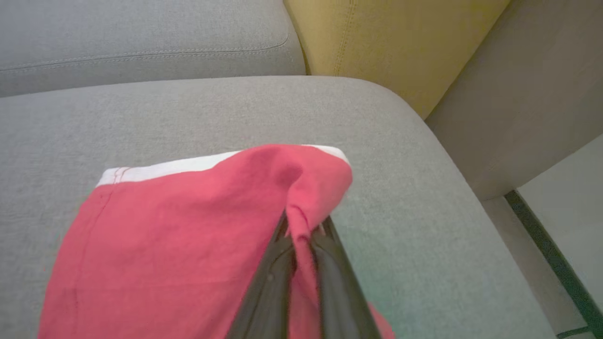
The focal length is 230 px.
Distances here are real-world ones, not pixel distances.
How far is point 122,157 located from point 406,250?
0.25 metres

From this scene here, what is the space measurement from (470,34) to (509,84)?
0.12 metres

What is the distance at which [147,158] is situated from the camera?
0.20 meters

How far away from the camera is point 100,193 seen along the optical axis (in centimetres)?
16.6

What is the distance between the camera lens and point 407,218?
205 mm

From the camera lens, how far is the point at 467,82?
0.47 metres

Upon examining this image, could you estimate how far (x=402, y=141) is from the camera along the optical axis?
267 millimetres

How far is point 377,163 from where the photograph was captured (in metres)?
0.23

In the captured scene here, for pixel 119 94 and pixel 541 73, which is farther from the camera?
pixel 541 73

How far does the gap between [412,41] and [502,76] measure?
194 millimetres

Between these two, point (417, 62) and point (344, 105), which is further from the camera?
point (417, 62)

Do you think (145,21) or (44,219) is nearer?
(44,219)

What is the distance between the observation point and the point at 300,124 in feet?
0.82

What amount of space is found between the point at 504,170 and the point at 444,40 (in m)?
0.31

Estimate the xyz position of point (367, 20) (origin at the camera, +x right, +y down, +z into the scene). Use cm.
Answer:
(10.0, -25.5, 34.7)

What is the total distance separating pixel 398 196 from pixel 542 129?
0.39m

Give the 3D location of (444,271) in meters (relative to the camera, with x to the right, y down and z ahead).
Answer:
(0.114, 0.067, 0.184)

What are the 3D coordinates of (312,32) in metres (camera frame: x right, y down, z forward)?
(0.019, -0.295, 0.435)

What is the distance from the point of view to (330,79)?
0.32 m

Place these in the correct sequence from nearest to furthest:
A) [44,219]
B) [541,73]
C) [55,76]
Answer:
[44,219]
[55,76]
[541,73]

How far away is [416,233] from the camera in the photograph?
0.649 feet

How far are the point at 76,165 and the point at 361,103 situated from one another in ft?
0.98

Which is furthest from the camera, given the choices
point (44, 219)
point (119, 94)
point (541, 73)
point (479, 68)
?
point (479, 68)
